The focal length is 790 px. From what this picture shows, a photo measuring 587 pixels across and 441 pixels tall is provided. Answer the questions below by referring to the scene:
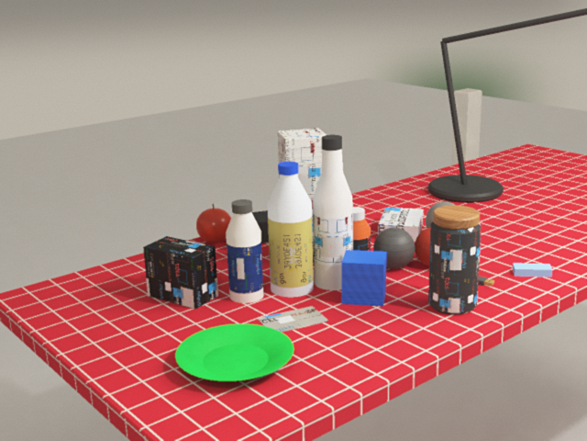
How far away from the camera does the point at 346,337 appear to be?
1058 millimetres

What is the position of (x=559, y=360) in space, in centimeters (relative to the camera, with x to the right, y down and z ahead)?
(79.2, 41.7, 235.8)

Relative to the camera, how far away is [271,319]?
111.5 cm

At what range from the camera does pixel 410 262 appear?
4.273ft

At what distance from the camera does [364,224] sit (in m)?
1.243

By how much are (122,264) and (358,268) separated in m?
0.428

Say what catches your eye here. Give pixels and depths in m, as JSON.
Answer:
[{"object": "bottle", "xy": [244, 254], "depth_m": 1.145}, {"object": "plate", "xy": [234, 352], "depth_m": 1.020}, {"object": "block", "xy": [363, 277], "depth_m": 1.137}, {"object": "box", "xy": [402, 220], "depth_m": 1.407}]

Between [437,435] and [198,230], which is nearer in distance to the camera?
[198,230]

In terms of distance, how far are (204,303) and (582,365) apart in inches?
61.10

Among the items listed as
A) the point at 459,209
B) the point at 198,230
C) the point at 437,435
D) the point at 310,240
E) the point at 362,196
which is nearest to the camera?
the point at 459,209

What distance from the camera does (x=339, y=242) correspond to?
118.1 cm

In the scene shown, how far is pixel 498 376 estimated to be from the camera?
2.283m

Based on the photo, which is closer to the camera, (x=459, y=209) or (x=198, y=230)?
(x=459, y=209)

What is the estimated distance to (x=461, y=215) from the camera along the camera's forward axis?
1.079m

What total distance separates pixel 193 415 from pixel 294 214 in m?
0.360

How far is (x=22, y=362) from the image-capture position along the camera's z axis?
2438mm

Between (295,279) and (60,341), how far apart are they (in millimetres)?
345

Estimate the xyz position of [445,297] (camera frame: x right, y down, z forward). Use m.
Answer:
(0.212, 0.107, 1.103)
